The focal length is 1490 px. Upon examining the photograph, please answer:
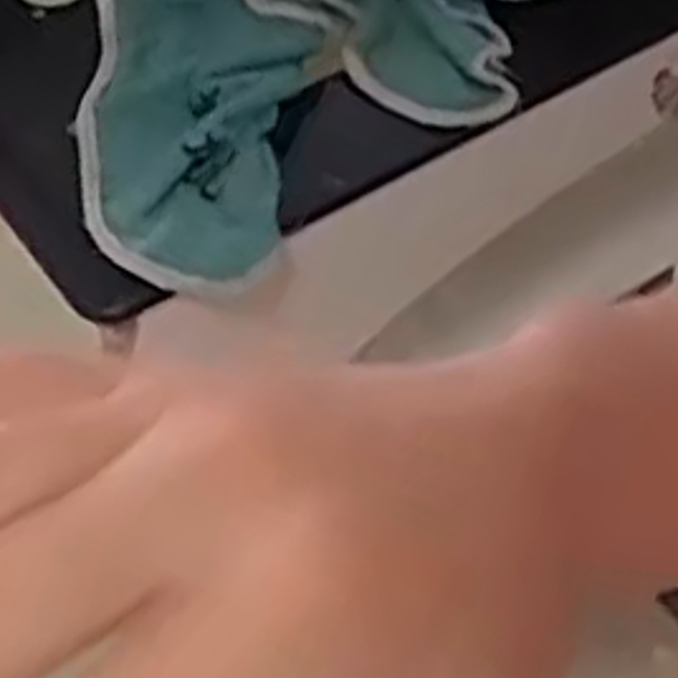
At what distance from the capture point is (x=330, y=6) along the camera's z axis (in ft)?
2.222

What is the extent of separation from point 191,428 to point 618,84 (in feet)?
1.722

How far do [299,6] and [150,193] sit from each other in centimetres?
12.2

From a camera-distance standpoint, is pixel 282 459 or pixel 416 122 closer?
pixel 282 459

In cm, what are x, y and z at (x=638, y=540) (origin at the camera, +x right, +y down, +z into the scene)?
(5.0, 3.3, 25.1)

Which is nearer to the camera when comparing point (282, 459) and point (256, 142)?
point (282, 459)

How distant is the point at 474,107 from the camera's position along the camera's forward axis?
2.140 ft

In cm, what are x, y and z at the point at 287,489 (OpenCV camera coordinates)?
(-0.7, 1.9, 19.3)

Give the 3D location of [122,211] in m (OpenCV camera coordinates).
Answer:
(-0.091, -0.054, 0.619)

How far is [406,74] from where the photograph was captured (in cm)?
66.7

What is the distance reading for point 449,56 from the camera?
0.665m

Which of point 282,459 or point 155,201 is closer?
point 282,459

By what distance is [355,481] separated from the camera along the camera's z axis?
20.4cm

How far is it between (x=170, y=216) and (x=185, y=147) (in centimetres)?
3.2

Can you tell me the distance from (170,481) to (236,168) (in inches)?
17.61

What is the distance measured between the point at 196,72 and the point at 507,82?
0.459ft

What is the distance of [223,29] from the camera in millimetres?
682

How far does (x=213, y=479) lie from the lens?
192 mm

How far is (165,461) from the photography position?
195 millimetres

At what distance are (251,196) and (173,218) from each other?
1.35 inches

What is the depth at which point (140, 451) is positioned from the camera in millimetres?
197
